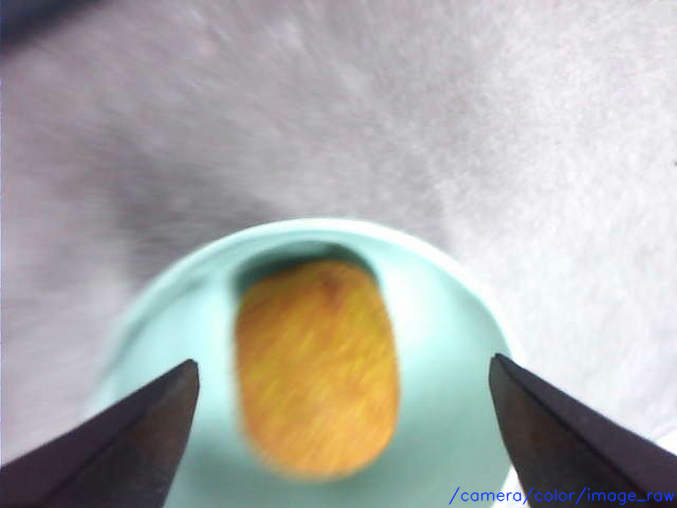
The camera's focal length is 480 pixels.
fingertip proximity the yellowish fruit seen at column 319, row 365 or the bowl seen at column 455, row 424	yellowish fruit
